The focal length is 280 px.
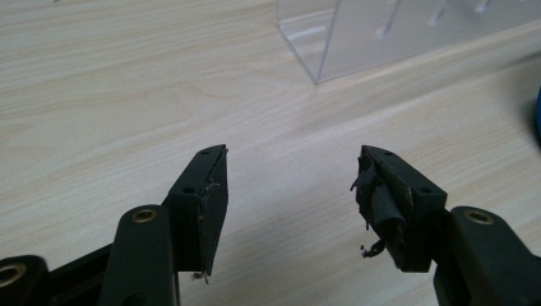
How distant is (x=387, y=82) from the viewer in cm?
18.0

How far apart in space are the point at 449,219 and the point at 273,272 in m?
0.075

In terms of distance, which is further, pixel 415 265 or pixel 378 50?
pixel 378 50

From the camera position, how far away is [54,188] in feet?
0.439

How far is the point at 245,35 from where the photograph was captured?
0.197m

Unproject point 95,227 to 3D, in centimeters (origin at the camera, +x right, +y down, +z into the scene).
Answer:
(-8.0, 3.4, 12.5)

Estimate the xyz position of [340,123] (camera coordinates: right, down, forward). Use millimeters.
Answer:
(40, -18, 162)

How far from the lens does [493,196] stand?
0.464 ft

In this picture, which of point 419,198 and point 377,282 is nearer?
point 419,198

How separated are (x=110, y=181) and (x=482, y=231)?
14.8 centimetres

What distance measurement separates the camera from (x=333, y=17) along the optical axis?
13.4 cm

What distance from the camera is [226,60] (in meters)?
0.183

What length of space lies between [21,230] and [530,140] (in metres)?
0.270

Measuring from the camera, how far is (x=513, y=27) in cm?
21.5

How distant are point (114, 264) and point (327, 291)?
0.091 m

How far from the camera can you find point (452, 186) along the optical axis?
0.144m

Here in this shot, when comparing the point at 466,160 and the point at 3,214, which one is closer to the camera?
the point at 3,214
